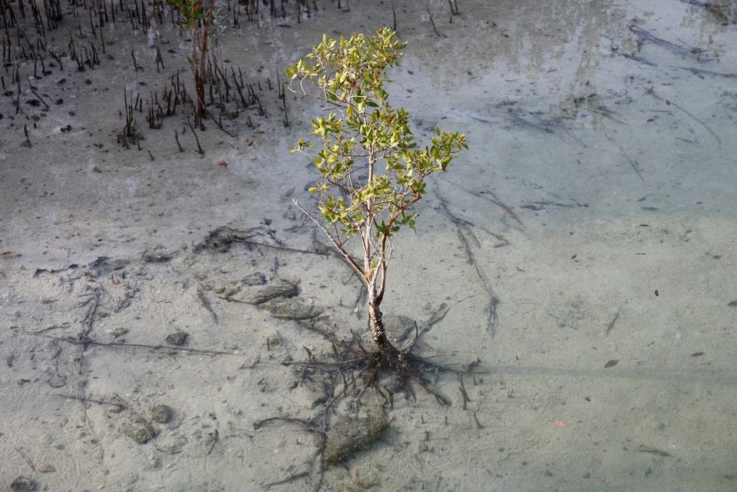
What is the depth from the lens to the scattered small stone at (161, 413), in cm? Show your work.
Edges: (149, 413), (173, 413)
Actual size across the view ≈ 8.9 cm
Apparent size = 173 − 149 = 24 px
Focal length ≈ 780 px
Depth = focal length × actual size / apparent size = 780 × 8.9 / 24 = 289.2 cm
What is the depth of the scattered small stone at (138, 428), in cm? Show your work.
Edges: (127, 420), (152, 439)
Actual size across the view ≈ 11.5 cm
Apparent size = √((152 − 127)² + (439 − 420)²) = 31 px
Depth = focal length × actual size / apparent size = 780 × 11.5 / 31 = 289.4 cm
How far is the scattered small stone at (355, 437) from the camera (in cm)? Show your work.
Edges: (322, 459), (389, 422)
Actual size across the view ≈ 28.1 cm
Apparent size = √((389 − 322)² + (459 − 422)²) = 77 px
Depth = focal length × actual size / apparent size = 780 × 28.1 / 77 = 284.6 cm
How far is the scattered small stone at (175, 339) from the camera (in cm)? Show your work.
Edges: (164, 339), (187, 339)
Actual size across the view ≈ 9.6 cm
Apparent size = 187 − 164 = 23 px
Depth = focal length × actual size / apparent size = 780 × 9.6 / 23 = 325.6 cm
